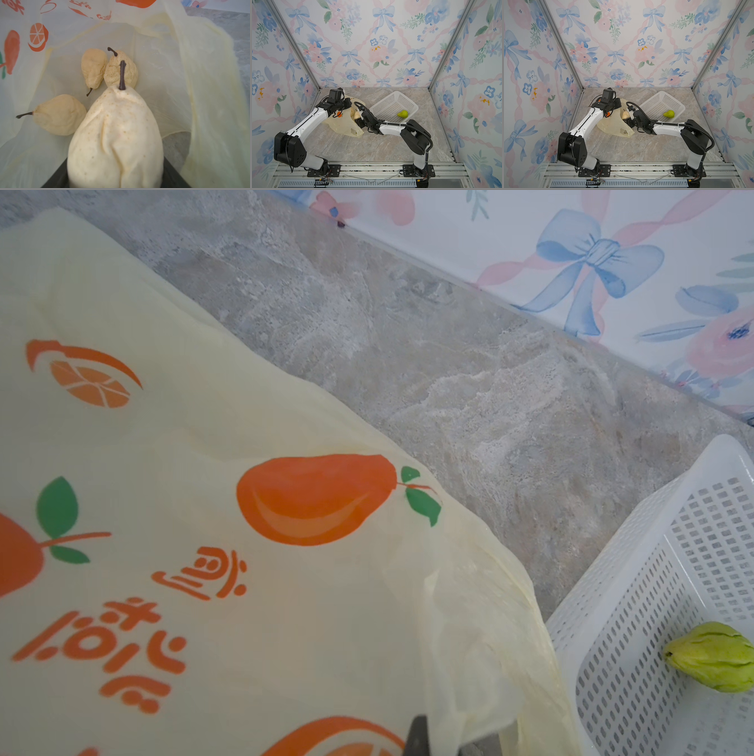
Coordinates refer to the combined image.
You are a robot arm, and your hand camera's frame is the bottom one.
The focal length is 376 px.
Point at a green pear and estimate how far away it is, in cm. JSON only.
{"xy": [717, 656], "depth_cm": 39.1}
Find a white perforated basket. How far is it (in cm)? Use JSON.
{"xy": [630, 641], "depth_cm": 40.0}
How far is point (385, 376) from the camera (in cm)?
32.6
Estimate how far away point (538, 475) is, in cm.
38.4
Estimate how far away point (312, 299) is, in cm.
30.9
